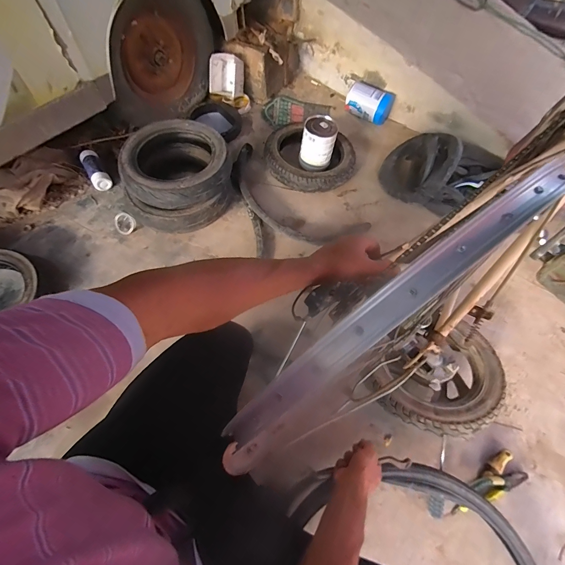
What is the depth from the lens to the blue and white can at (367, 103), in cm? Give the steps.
Opposite edges: (347, 94), (390, 111)
Actual size parallel to the image plane ≈ 21.6 cm
Size in pixels = √((390 - 347)² + (111 - 94)²) = 46 px
Focal length ≈ 320 px
Depth = focal length · actual size / size in pixels = 320 · 21.6 / 46 = 150.3 cm
